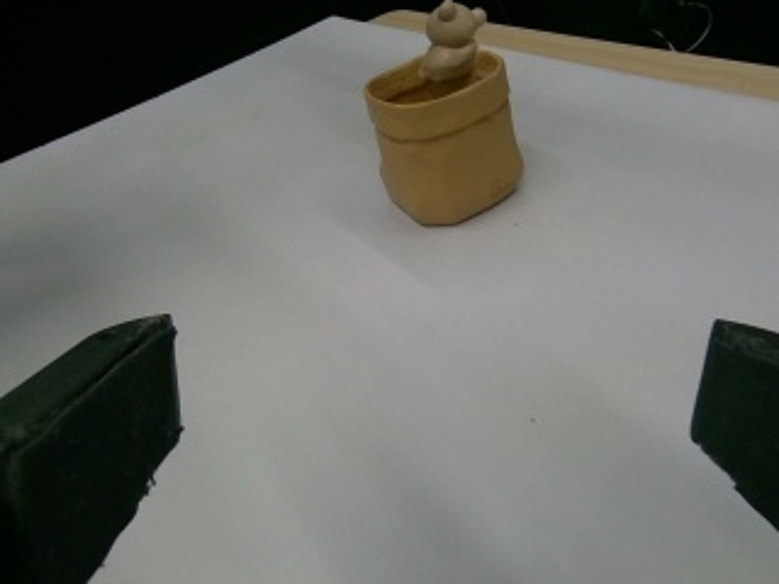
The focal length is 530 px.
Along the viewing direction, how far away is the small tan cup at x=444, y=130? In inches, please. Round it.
11in
